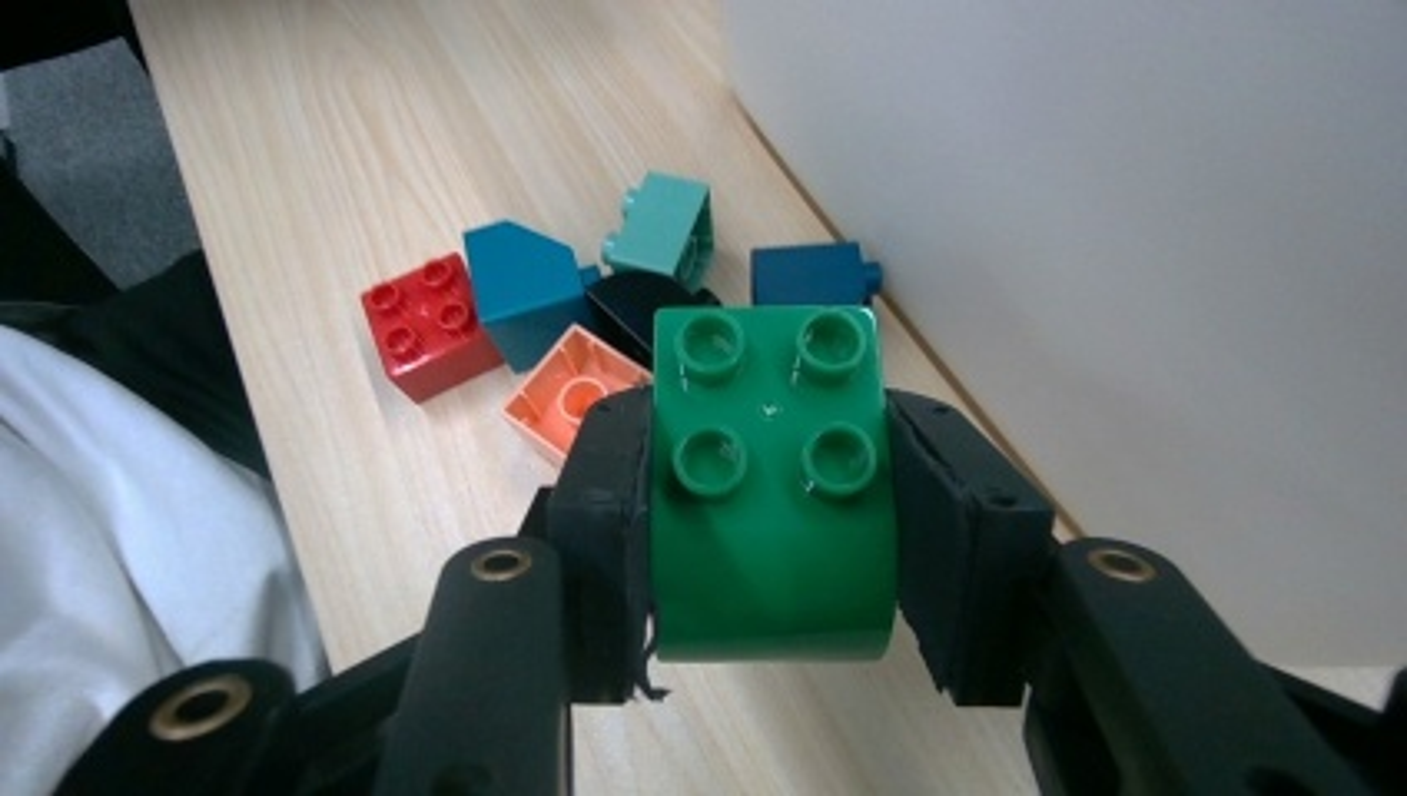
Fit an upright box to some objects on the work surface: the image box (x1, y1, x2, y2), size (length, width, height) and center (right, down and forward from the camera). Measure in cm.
1. blue toy block: [465, 222, 601, 371], [3.4, 3.2, 3.1], [-4.5, -2.8, 20.8] cm
2. red toy block: [362, 252, 504, 401], [3.4, 3.0, 2.3], [-7.8, -1.9, 21.1] cm

